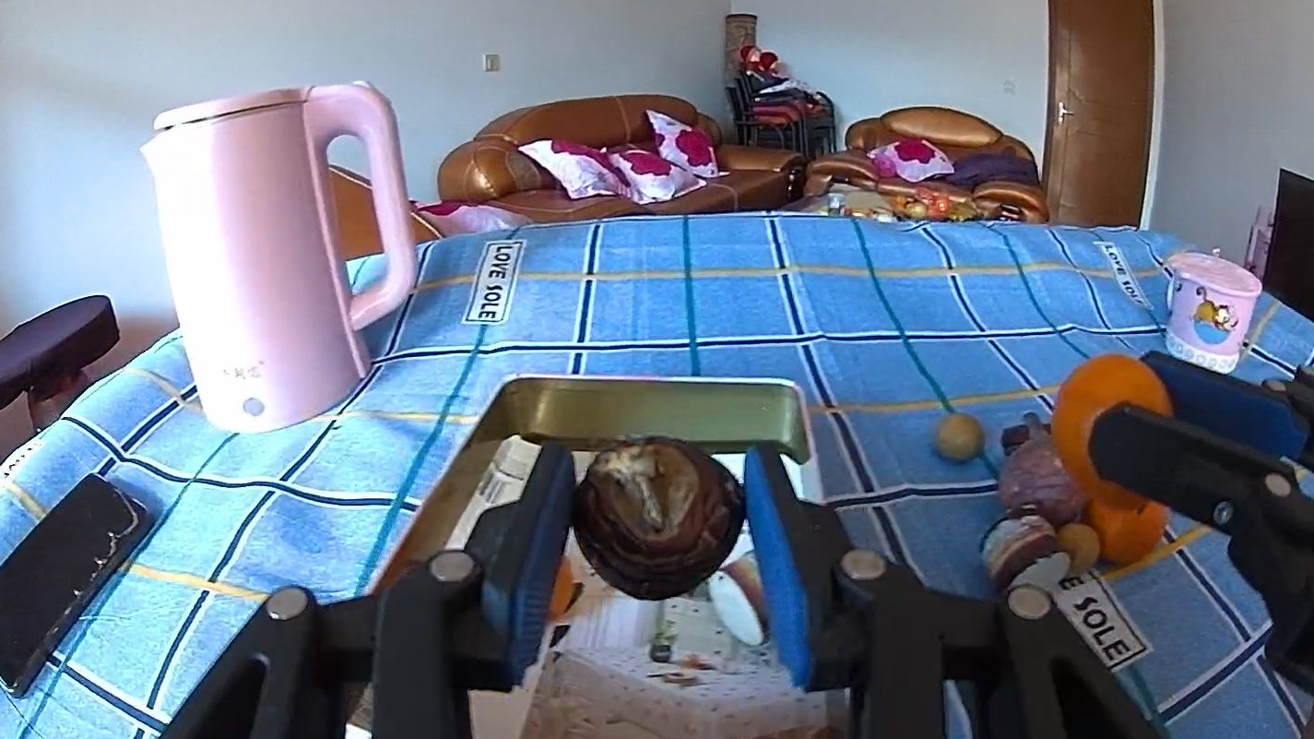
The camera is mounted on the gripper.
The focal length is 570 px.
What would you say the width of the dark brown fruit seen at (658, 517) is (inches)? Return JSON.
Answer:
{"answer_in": 1.3}
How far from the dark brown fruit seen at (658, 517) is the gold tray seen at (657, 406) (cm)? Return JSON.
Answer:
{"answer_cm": 17.3}
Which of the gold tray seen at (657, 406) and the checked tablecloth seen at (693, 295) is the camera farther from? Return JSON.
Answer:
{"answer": "checked tablecloth"}
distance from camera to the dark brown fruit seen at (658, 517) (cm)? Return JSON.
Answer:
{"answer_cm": 10.7}
